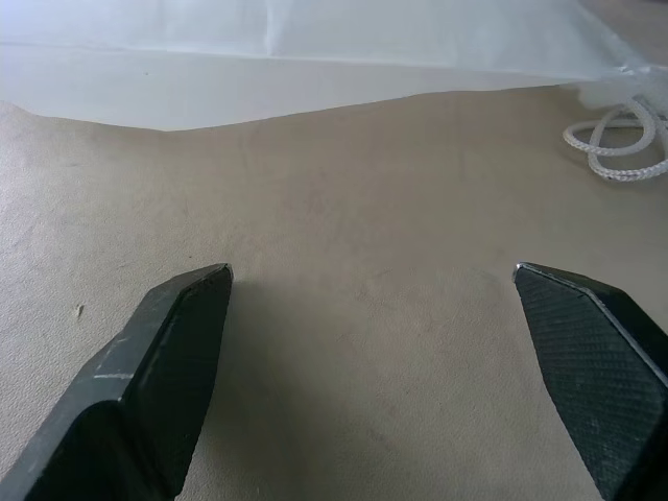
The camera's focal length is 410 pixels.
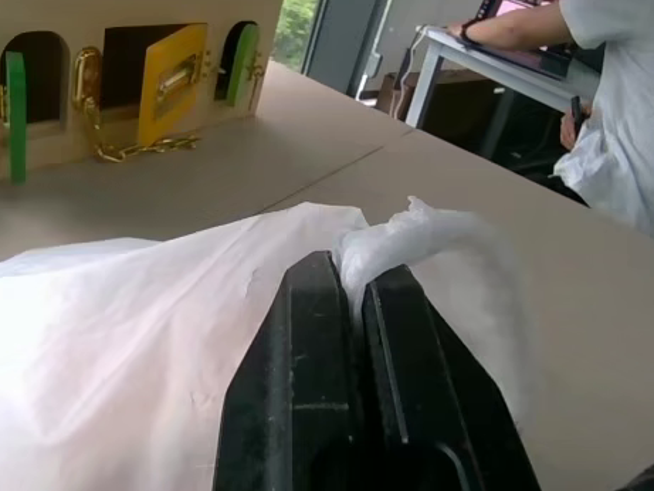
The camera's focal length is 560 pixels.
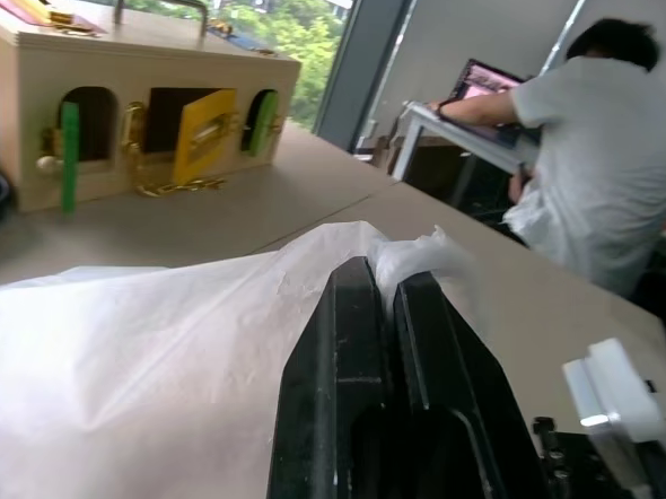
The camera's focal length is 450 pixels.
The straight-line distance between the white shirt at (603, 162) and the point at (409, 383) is 1.10 m.
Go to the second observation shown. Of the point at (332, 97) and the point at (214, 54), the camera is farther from the point at (332, 97).
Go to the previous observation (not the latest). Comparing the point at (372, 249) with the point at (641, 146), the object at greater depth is the point at (641, 146).
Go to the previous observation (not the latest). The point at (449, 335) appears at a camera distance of 0.07 m.
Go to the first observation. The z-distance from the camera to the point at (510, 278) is 0.11 m.
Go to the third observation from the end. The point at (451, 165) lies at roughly 0.14 m from the camera.
